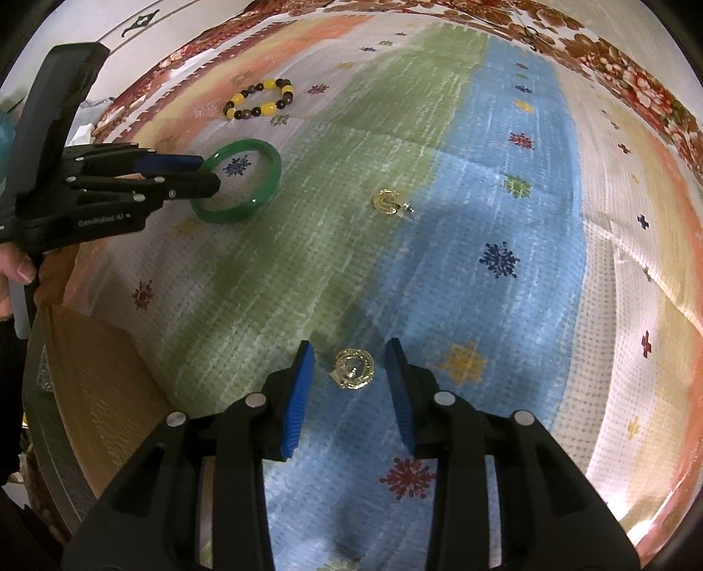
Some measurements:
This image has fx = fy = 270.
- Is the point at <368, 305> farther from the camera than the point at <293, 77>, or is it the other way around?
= point at <293, 77>
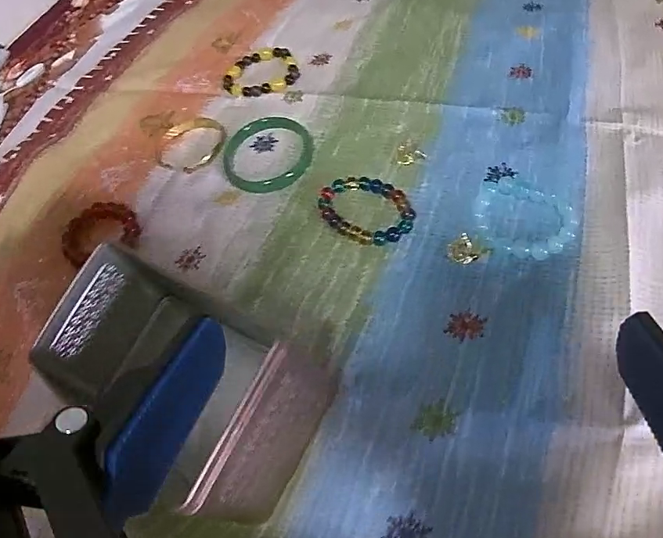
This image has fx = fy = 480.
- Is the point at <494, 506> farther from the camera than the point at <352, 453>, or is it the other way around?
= point at <352, 453>
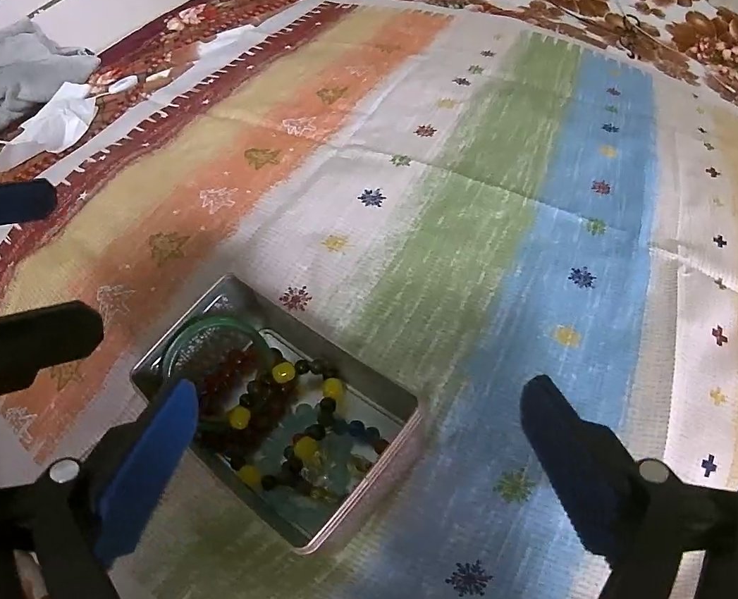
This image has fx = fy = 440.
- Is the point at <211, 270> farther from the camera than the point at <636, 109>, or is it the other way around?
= point at <636, 109>
